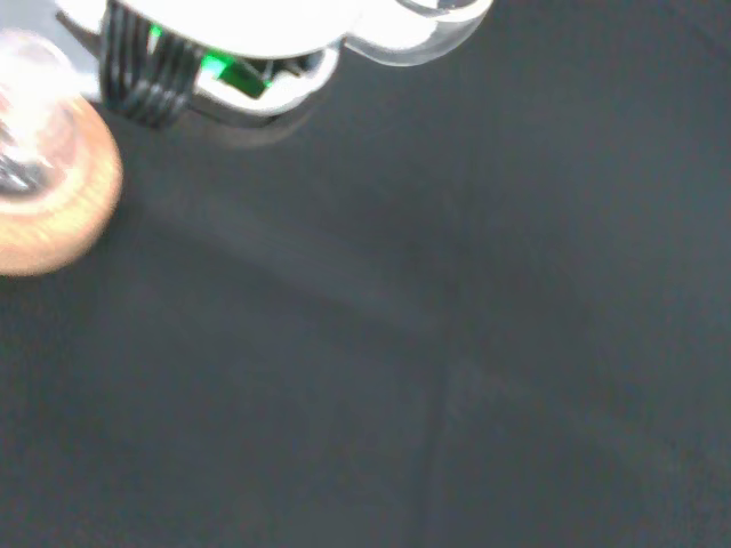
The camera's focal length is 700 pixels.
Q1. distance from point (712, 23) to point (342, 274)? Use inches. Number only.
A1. 21

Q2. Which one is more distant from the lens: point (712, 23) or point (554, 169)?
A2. point (712, 23)

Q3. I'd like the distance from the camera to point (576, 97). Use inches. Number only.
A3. 21

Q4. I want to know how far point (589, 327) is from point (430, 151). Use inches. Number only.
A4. 6

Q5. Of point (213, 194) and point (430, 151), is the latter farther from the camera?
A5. Yes

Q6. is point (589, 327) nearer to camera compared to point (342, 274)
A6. No

